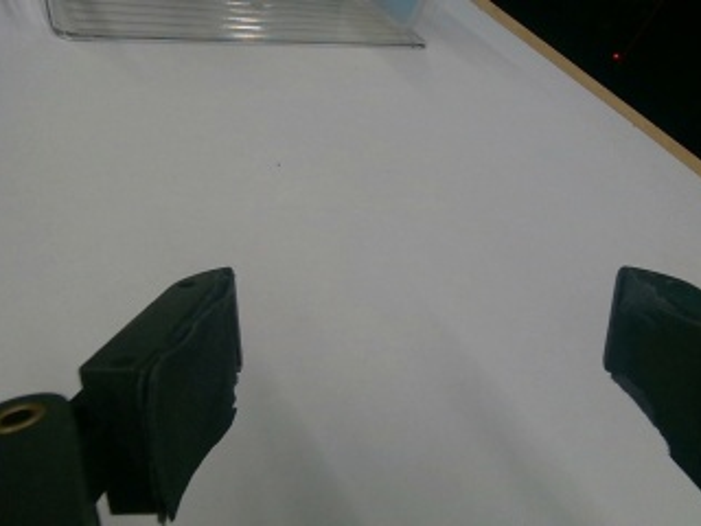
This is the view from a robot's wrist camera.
Depth-wise, which is further back, point (x=408, y=90) or point (x=150, y=430)?
point (x=408, y=90)

Work out how far point (x=36, y=150) is from point (x=408, y=90). I need it in m.
0.213 m

which is nearer, point (x=353, y=272) or point (x=695, y=432)
point (x=695, y=432)

What depth does the camera see point (x=353, y=349) at? I need it in m.
0.173 m

What distance separates point (x=36, y=150) from the camera? I need it in m.
0.196 m

Quick one: depth of point (x=191, y=180)? I need it in m.
0.208 m

Distance of point (x=191, y=180) relative to point (x=150, y=430)? I need it in m.
0.162 m

